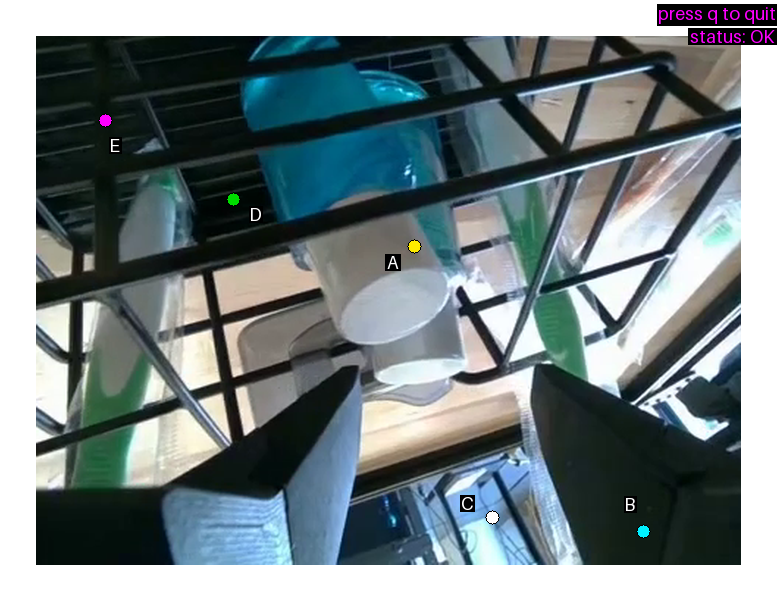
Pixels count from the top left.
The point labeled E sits 0.084 m from the camera.
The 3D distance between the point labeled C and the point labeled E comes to 3.952 m.
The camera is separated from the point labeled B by 0.064 m.
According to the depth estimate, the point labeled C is 3.566 m from the camera.
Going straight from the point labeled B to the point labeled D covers 0.155 m.
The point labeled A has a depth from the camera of 0.084 m.
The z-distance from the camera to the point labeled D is 0.171 m.
